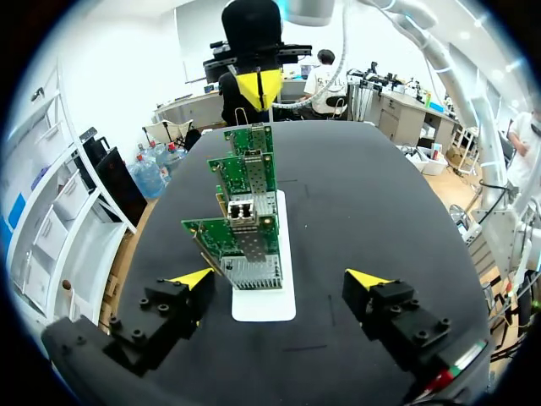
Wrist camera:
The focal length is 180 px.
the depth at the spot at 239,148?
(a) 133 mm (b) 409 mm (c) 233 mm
(c) 233 mm
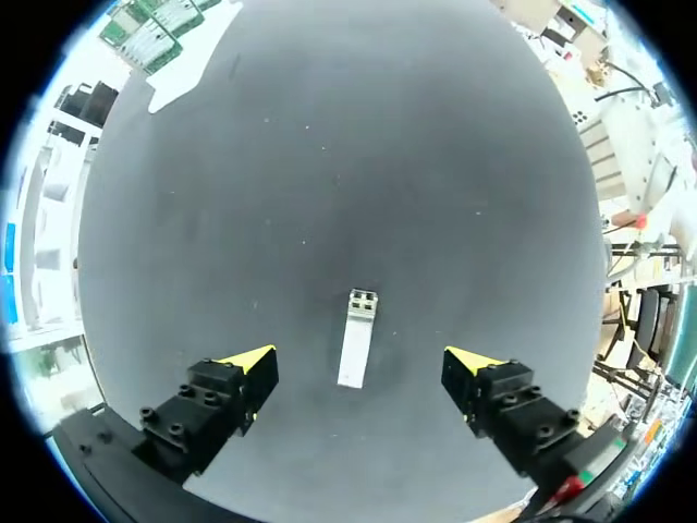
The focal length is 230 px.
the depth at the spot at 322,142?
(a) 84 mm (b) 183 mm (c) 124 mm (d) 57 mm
(c) 124 mm
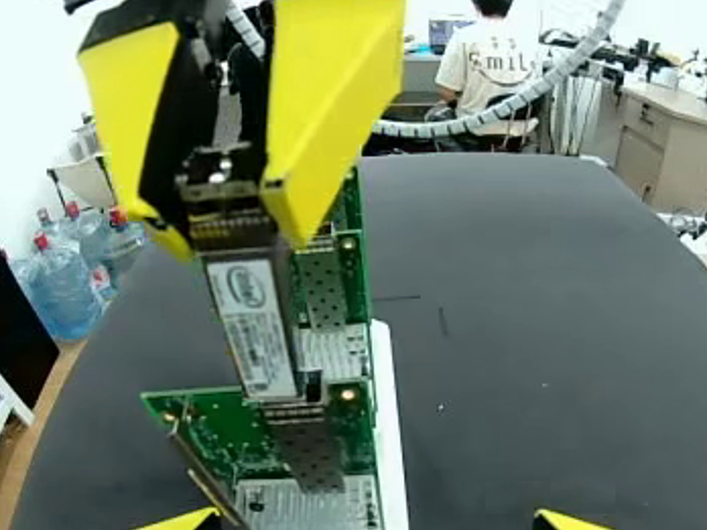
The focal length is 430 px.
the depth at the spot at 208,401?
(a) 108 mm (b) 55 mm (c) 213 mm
(a) 108 mm
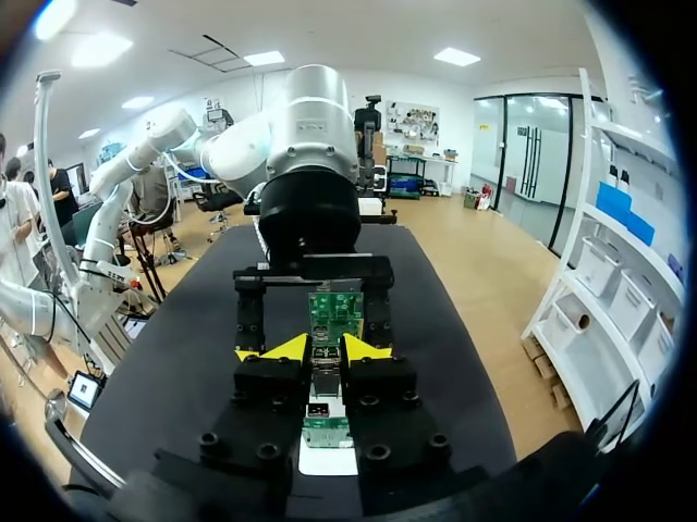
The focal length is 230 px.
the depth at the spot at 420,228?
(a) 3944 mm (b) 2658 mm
(b) 2658 mm
